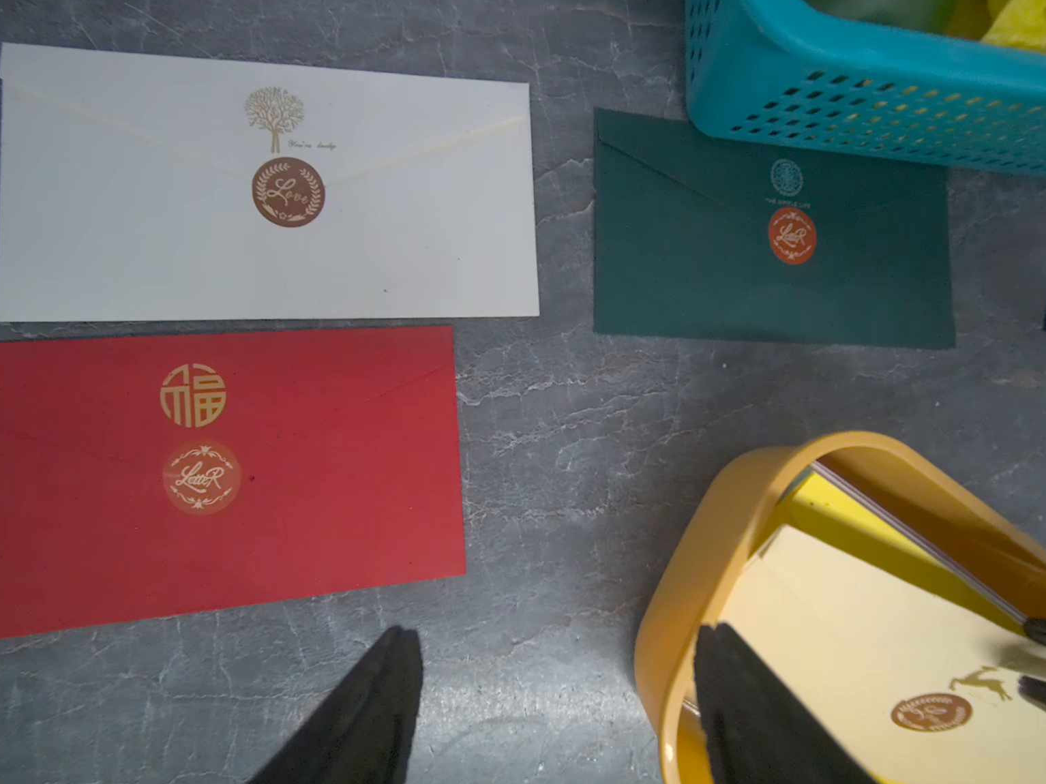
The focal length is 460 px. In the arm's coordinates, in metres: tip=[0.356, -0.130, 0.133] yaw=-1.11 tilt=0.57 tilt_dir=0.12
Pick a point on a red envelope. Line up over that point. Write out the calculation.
Red envelope: pixel (188, 483)
Spot straight below the gripper: (501, 516)
Gap right in the picture ~ -0.132 m
Gap up in the picture ~ 0.019 m
Picture right, in the arm's axes = (cos(yaw), sin(yaw)) = (cos(-1.11), sin(-1.11)) = (0.445, -0.896)
Picture up, in the arm's axes = (-sin(yaw), cos(yaw)) = (0.896, 0.445)
Move = gap right * picture right + gap up * picture up = -0.132 * (0.445, -0.896) + 0.019 * (0.896, 0.445) = (-0.042, 0.127) m
New position = tip + move = (0.356, -0.130) + (-0.042, 0.127) = (0.314, -0.003) m
Length of the move = sqrt((-0.042)**2 + 0.127**2) = 0.134 m
Lined up before moving (within 0.02 m)? 0.134 >= 0.02, so no
